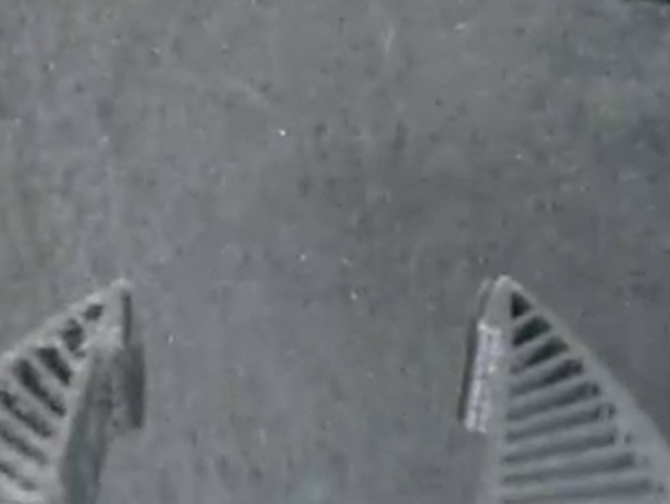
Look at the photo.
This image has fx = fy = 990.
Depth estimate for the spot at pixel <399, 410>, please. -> 161 millimetres
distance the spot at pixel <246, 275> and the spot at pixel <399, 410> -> 33 millimetres
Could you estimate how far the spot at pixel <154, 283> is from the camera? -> 167 millimetres
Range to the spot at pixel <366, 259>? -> 164 millimetres
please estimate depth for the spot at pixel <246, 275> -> 166 millimetres
